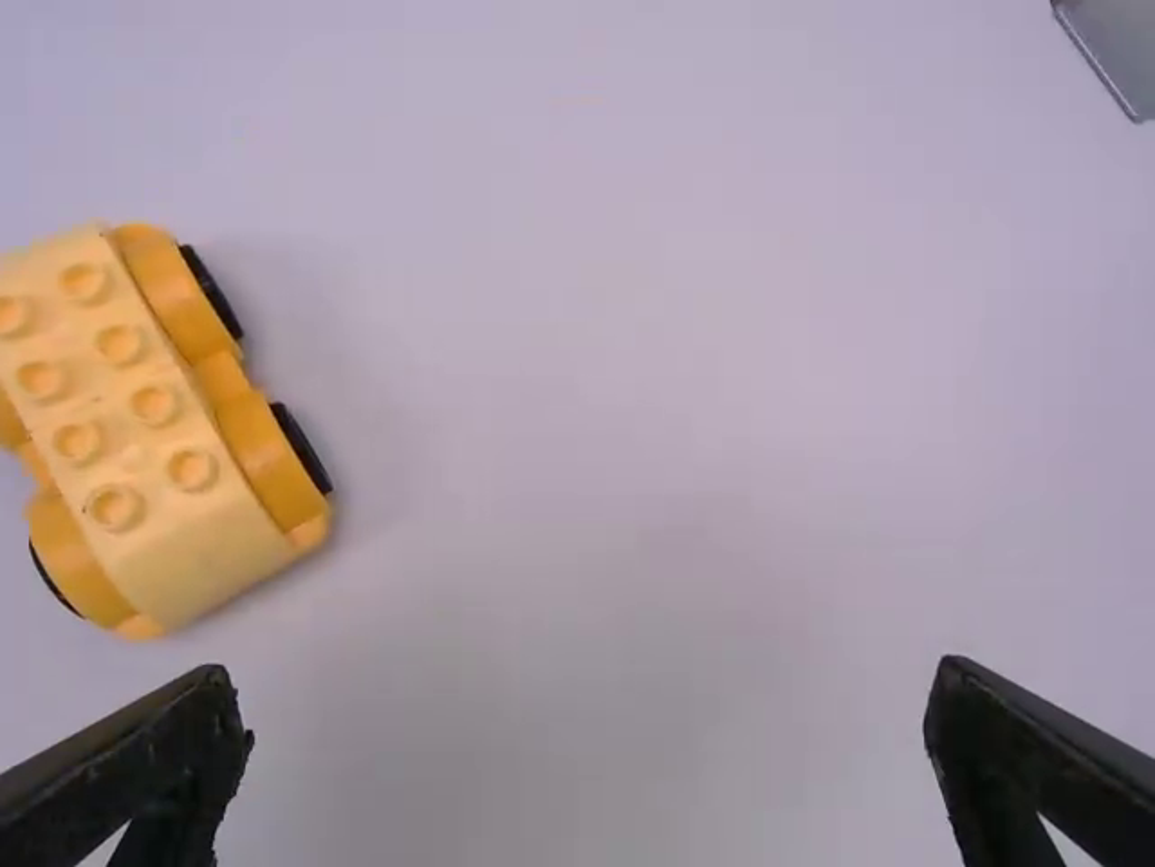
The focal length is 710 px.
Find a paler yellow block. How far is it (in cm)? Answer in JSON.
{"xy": [186, 488], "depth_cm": 14.8}
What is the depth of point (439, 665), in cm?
18.8
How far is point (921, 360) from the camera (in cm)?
24.0
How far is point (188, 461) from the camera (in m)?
0.152
